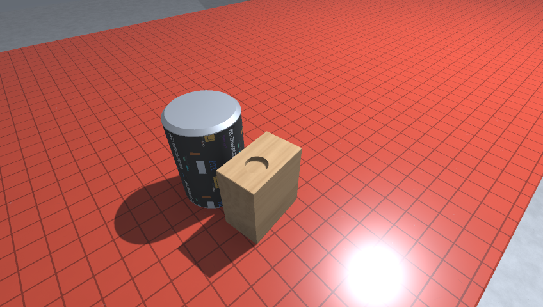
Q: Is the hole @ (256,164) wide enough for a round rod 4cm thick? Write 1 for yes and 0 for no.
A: 0
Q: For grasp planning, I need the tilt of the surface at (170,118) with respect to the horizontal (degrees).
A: Approx. 1 degree
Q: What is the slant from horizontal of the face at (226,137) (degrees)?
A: Approx. 90 degrees
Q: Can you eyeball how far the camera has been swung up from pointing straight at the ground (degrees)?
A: Approx. 47 degrees
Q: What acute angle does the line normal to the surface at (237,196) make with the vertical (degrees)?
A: Approx. 90 degrees
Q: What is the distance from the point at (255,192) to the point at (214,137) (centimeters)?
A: Approx. 6cm
